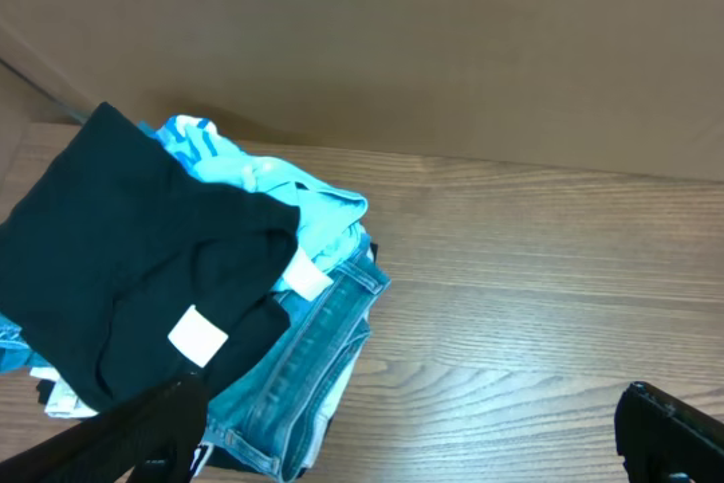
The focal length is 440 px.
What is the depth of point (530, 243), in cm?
51.6
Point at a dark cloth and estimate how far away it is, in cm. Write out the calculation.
Location: (128, 242)
Opposite edges: (43, 177), (257, 362)
Size in the image = √((257 - 43)² + (362 - 177)²) = 283 px
Real size ≈ 19.9 cm
Distance = focal length · real size / size in the image = 440 · 19.9 / 283 = 30.9 cm
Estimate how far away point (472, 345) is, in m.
0.471
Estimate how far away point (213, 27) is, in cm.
36.8
